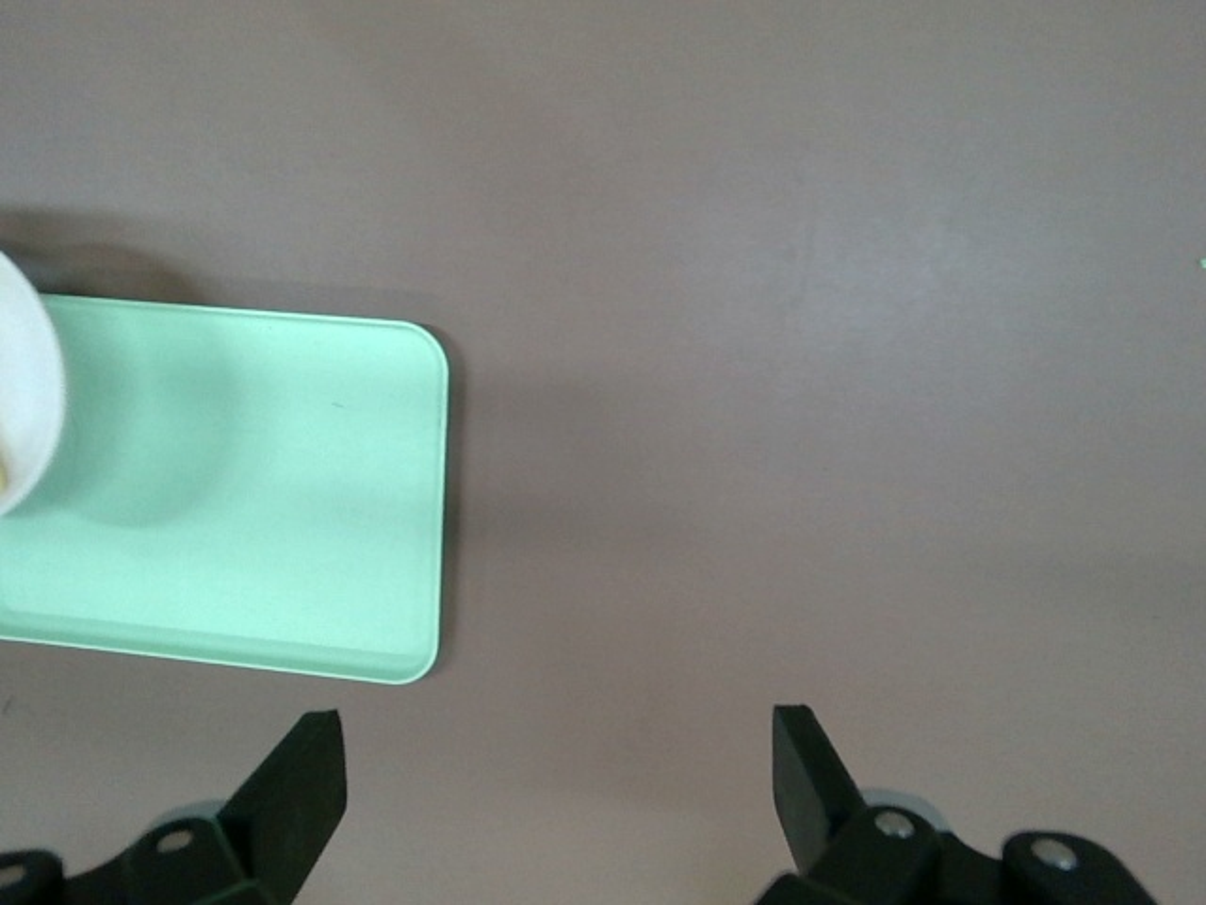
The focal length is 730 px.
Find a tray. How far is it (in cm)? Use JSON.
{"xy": [236, 508], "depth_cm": 53.2}
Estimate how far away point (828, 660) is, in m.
0.518
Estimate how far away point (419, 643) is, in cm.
53.7
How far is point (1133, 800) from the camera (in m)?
0.516
